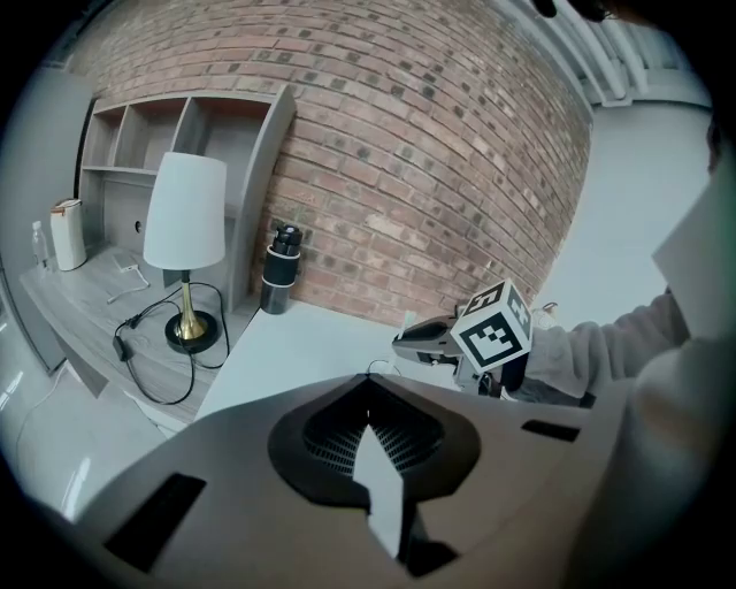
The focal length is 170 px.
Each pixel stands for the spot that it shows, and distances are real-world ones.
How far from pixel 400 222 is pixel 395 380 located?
517 mm

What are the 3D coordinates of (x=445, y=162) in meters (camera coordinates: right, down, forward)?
(0.249, -0.413, 0.448)

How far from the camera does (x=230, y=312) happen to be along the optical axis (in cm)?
42.6

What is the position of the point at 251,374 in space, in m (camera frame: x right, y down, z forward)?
(-0.236, 0.167, 0.296)

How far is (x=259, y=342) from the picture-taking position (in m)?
0.37

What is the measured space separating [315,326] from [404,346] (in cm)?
34.2

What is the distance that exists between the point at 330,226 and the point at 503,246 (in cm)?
69.4

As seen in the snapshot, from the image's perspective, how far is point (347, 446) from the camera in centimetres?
7.5

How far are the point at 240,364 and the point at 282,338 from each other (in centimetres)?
12.7

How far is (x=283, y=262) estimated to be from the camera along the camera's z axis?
410 millimetres

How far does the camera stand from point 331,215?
48.7cm

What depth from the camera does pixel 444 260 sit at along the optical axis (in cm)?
60.6

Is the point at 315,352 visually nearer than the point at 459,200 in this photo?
Yes

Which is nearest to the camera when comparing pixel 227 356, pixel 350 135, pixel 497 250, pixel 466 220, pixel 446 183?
pixel 227 356

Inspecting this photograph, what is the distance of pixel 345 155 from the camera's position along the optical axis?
413 millimetres

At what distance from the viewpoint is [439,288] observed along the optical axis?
2.154 ft

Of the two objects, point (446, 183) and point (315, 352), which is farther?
point (446, 183)

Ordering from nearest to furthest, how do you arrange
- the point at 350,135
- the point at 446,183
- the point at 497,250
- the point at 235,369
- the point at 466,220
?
1. the point at 235,369
2. the point at 350,135
3. the point at 446,183
4. the point at 466,220
5. the point at 497,250

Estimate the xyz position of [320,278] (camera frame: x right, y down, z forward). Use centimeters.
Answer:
(-15.8, -4.6, 57.2)

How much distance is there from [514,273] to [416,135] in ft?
2.40

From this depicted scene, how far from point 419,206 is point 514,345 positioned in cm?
49.1

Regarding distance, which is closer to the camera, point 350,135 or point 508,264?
point 350,135

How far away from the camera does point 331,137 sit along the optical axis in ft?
1.25
